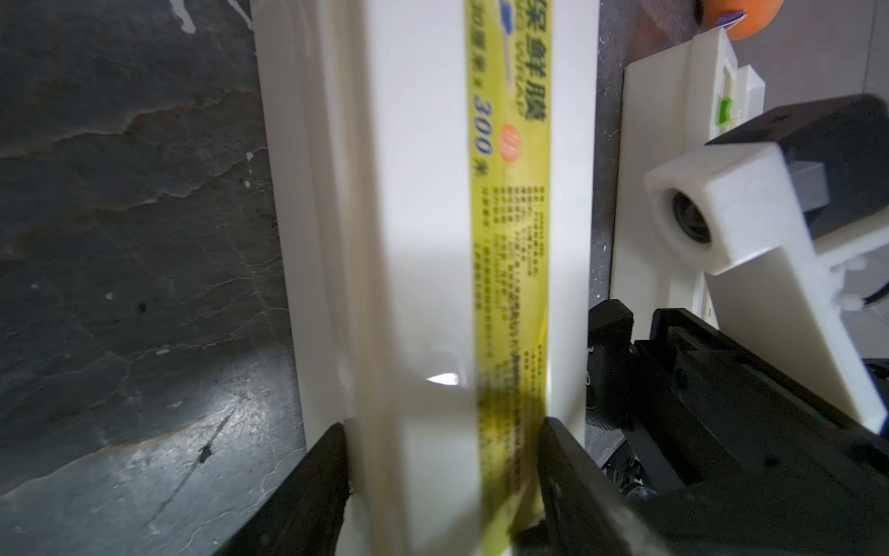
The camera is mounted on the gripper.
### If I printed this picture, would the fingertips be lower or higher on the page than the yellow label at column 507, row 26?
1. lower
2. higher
1

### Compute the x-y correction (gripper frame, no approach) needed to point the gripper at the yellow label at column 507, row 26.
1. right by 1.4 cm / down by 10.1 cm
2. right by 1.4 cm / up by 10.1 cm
2

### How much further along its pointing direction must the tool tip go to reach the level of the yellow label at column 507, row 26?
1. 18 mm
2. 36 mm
1

